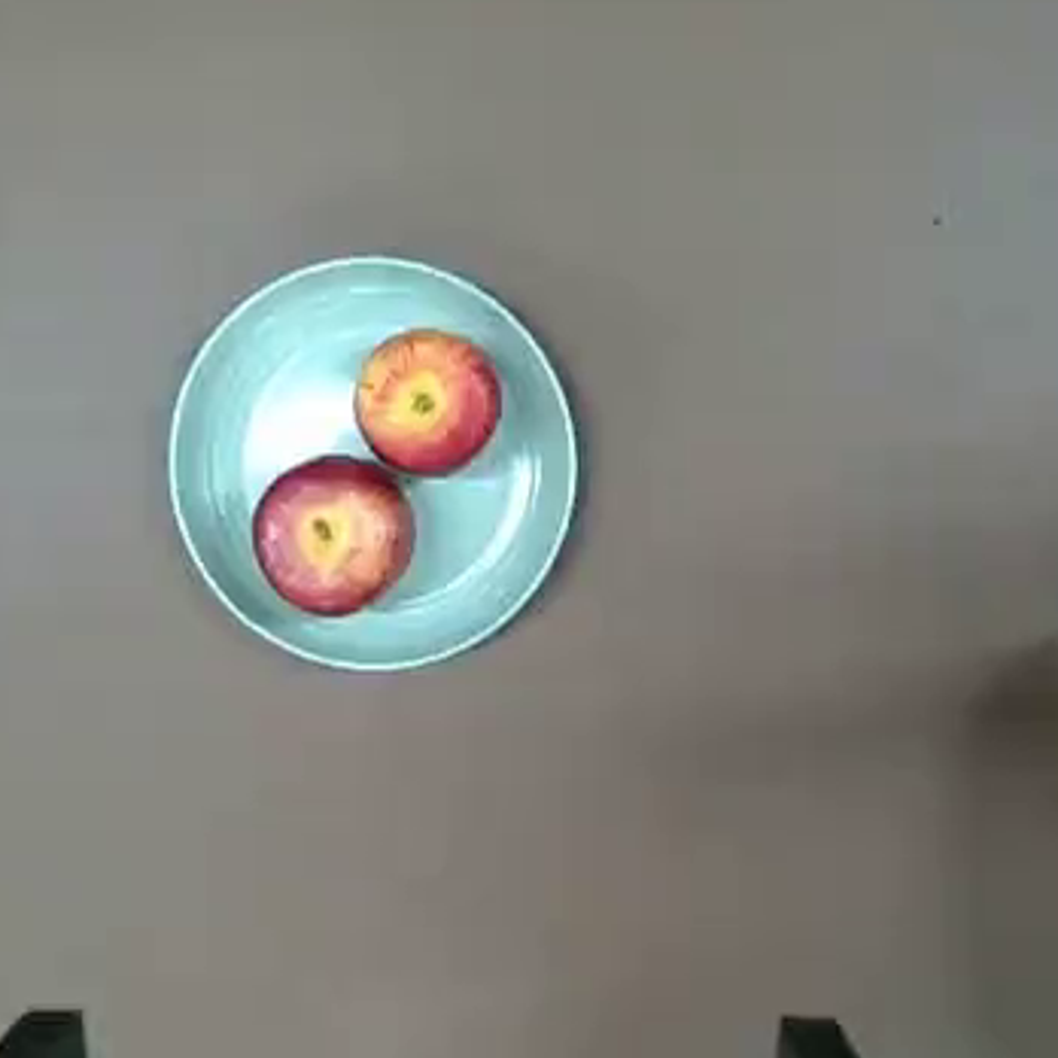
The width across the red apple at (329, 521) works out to 7.1 cm.
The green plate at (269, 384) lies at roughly 58.9 cm from the camera.
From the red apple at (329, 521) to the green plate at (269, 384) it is 9.7 cm.
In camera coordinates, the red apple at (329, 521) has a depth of 53.8 cm.
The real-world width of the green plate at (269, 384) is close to 20.0 cm.
